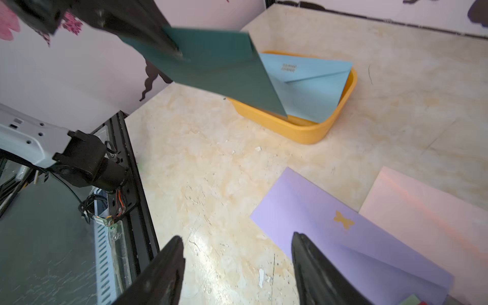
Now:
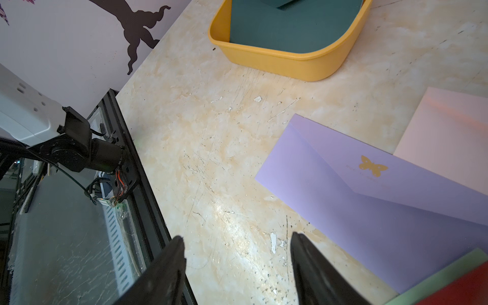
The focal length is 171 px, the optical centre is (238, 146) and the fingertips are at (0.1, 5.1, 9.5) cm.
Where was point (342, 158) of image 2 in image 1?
[322, 209]
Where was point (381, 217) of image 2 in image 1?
[349, 263]
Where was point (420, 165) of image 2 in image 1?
[377, 224]
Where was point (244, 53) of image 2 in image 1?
[251, 112]
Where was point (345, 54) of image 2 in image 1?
[327, 128]
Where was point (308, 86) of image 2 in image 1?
[299, 146]
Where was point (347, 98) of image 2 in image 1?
[327, 162]
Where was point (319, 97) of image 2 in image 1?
[307, 157]
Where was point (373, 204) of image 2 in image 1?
[343, 252]
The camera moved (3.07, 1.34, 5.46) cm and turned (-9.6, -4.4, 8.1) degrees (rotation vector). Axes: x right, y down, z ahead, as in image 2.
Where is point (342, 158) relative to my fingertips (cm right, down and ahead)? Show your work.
Same point in image 1: (322, 209)
Lens distortion: small, but non-square pixels can throw off triangulation
Estimated depth ≈ 21.2 cm
Right of the camera ≈ 13.0 cm
Down from the camera ≈ 1.3 cm
Offset = (right, down, depth) - fingertips = (13.0, 1.3, 21.2) - (0.1, 5.1, 9.5) = (12.9, -3.8, 11.7) cm
Between the fingers? no
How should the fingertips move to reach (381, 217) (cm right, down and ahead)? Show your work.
Same point in image 1: (349, 263)
Lens distortion: small, but non-square pixels can throw off triangulation
Estimated depth ≈ 17.8 cm
Right of the camera ≈ 15.0 cm
Down from the camera ≈ 6.9 cm
Offset = (right, down, depth) - fingertips = (15.0, 6.9, 17.8) - (0.1, 5.1, 9.5) = (14.9, 1.8, 8.3) cm
Between the fingers? no
